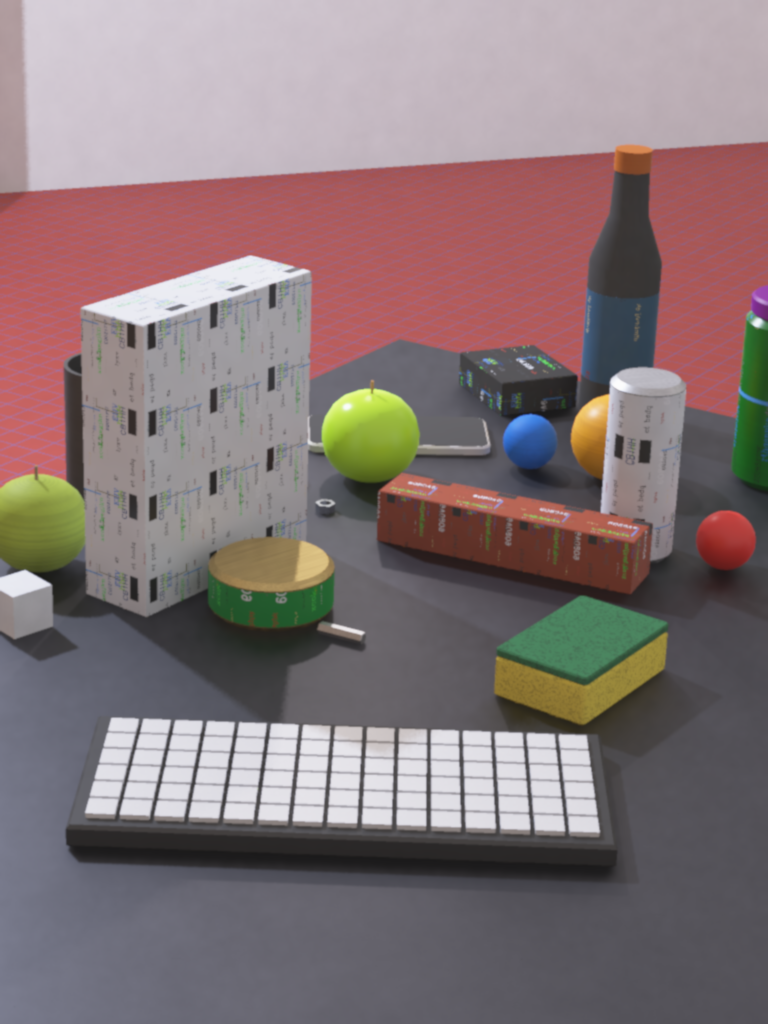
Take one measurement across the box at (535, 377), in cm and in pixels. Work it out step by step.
True size ≈ 10.3 cm
Endpoints: (462, 385), (576, 374)
Apparent size = √((576 - 462)² + (385 - 374)²) = 115 px
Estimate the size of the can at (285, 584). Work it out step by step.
True size ≈ 8.3 cm
Endpoints: (208, 584), (333, 584)
Apparent size = 333 - 208 = 125 px
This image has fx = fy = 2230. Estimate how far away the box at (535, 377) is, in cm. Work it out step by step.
Distance = focal length × true size / apparent size = 2230 × 10.3 / 115 = 199.7 cm
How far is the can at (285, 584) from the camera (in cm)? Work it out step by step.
Distance = focal length × true size / apparent size = 2230 × 8.3 / 125 = 148.1 cm
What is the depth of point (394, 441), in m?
1.694
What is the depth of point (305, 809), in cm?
123.4
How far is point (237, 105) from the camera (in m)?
5.343
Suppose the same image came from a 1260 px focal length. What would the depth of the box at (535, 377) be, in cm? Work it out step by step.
Distance = focal length × true size / apparent size = 1260 × 10.3 / 115 = 112.9 cm
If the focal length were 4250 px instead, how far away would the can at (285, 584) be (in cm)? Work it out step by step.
Distance = focal length × true size / apparent size = 4250 × 8.3 / 125 = 282.2 cm
